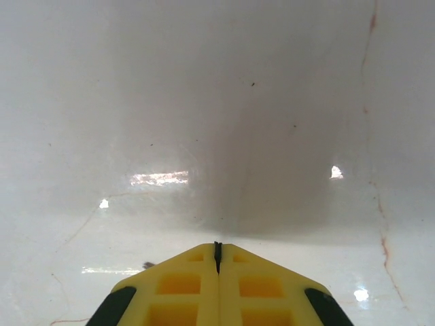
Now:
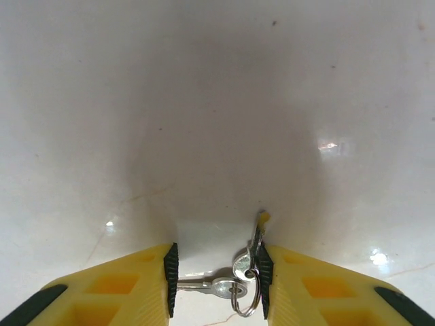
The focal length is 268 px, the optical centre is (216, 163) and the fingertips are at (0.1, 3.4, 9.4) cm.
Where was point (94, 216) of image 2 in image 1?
[85, 202]
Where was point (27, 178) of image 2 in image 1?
[38, 160]
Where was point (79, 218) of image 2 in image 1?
[73, 201]
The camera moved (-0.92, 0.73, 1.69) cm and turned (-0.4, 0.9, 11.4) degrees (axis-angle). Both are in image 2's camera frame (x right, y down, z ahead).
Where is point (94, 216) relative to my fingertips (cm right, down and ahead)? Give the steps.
In image 1: (85, 202)
Lens distortion: small
Without the rotation = (85, 202) rotated by (0.4, -0.9, -11.4) degrees = (90, 226)
Parallax in y = 226 - 216 = 10 px
Pixels from centre = 226 - 163 = 63 px
Depth = (focal length * move down - pixels from centre * move ahead) / parallax = (268 * 0.73 - 63 * 1.69) / 10 = (195.64 - 106.47) / 10 = 89.17 / 10 = 8.9 cm
Right of the camera = (x - centre x) * depth / focal length = (94 - 216) * 8.9 / 268 = -4.1 cm
Down from the camera = (y - centre y) * depth / focal length = (216 - 163) * 8.9 / 268 = 1.8 cm
Offset = (right, down, depth) - fingertips = (-4.1, 1.8, 8.9) - (0.1, 3.4, 9.4) = (-4.2, -1.6, -0.5) cm
If I closed now, would that point be between the fingertips? maybe
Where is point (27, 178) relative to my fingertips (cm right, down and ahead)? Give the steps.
In image 1: (38, 160)
Lens distortion: small
Without the rotation = (38, 160) rotated by (0.4, -0.9, -11.4) degrees = (35, 194)
Parallax in y = 194 - 178 = 16 px
Pixels from centre = 194 - 163 = 31 px
Depth = (focal length * move down - pixels from centre * move ahead) / parallax = (268 * 0.73 - 31 * 1.69) / 16 = (195.64 - 52.39) / 16 = 143.25 / 16 = 9.0 cm
Right of the camera = (x - centre x) * depth / focal length = (27 - 216) * 9.0 / 268 = -6.3 cm
Down from the camera = (y - centre y) * depth / focal length = (178 - 163) * 9.0 / 268 = 0.5 cm
Offset = (right, down, depth) - fingertips = (-6.3, 0.5, 9.0) - (0.1, 3.4, 9.4) = (-6.4, -2.9, -0.4) cm
If I closed now, would that point be between the fingertips? no
